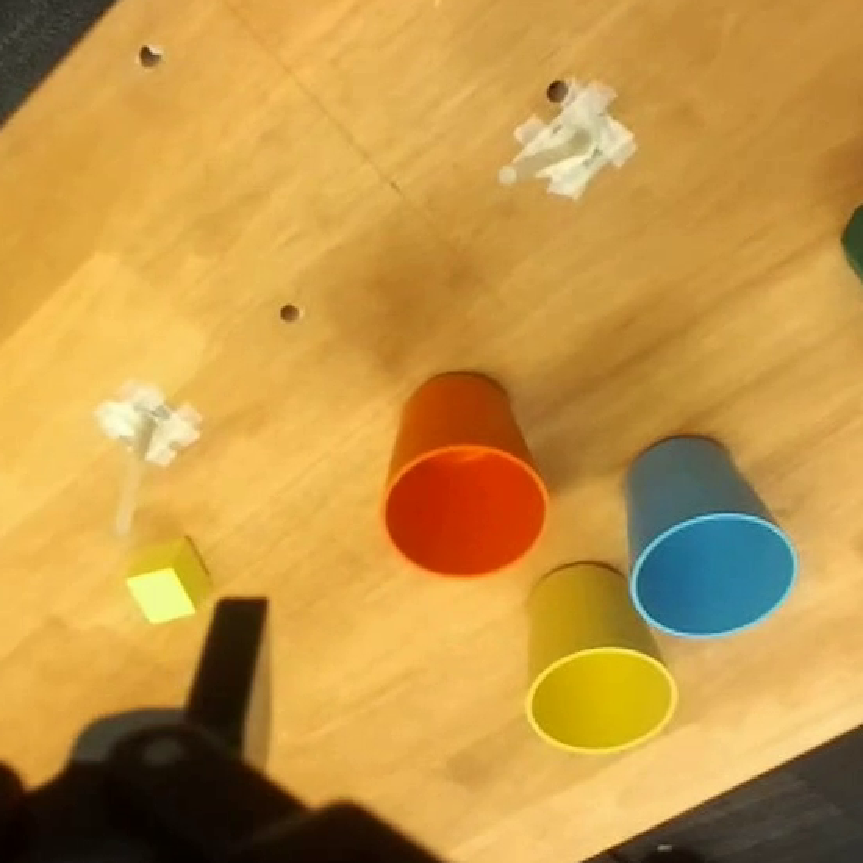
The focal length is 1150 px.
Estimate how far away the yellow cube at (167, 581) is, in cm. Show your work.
Physical size ≈ 4.2 cm
Edge pixels: (132, 593), (205, 569)
Size in the image = √((205 - 132)² + (593 - 569)²) = 77 px
Distance from the camera = focal length × physical size / size in the image = 1150 × 4.2 / 77 = 62.7 cm
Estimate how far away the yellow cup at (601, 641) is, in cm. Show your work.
Physical size ≈ 10.1 cm
Edge pixels: (601, 565), (601, 752)
Size in the image = 752 - 565 = 187 px
Distance from the camera = focal length × physical size / size in the image = 1150 × 10.1 / 187 = 62.1 cm
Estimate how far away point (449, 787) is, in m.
0.77
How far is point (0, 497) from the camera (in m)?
0.63
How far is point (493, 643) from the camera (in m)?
0.69
